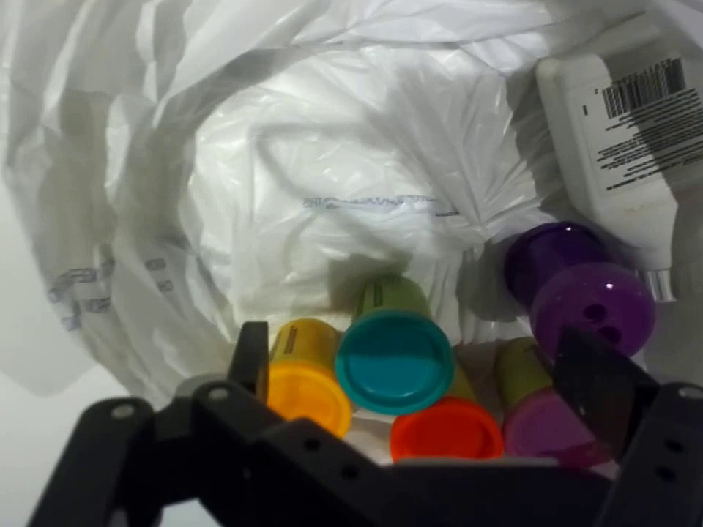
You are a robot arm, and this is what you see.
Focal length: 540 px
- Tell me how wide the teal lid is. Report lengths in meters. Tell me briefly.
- Approximately 0.048 m.
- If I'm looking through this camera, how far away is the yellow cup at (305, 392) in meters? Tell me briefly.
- Its depth is about 0.228 m.
